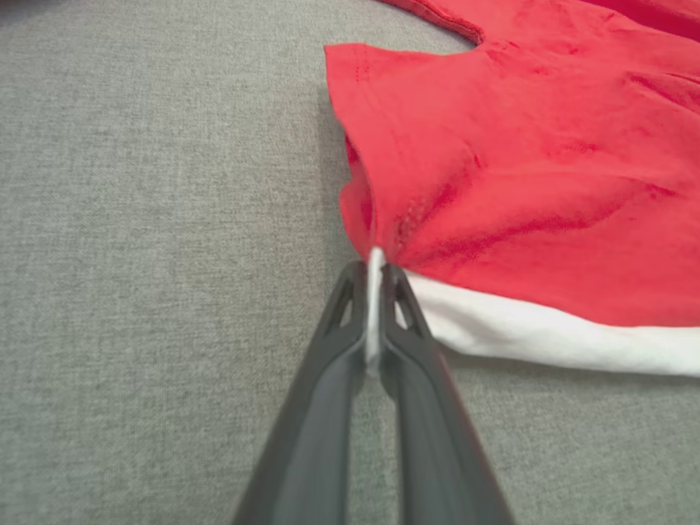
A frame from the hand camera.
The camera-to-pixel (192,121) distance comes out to 15.5 centimeters.
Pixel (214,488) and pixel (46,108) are 14.5 centimeters apart.
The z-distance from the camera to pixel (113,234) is 12.5 centimeters.
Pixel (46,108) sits 14.6 centimeters from the camera.
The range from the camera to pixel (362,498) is 10.6 centimeters.
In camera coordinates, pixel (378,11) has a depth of 23.5 centimeters.
